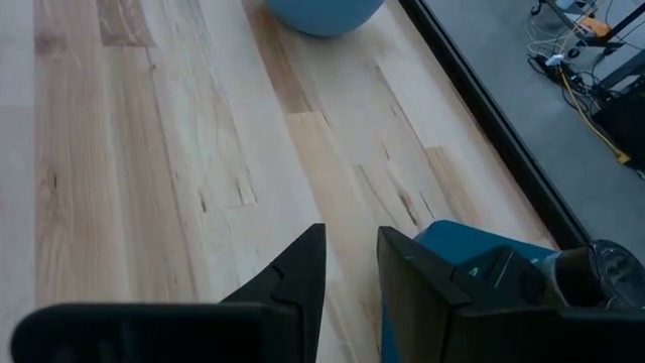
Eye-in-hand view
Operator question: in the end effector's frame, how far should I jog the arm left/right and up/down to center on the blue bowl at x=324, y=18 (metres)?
left: 0.010 m / up: 0.094 m
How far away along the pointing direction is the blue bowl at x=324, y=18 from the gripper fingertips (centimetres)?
24.9 cm
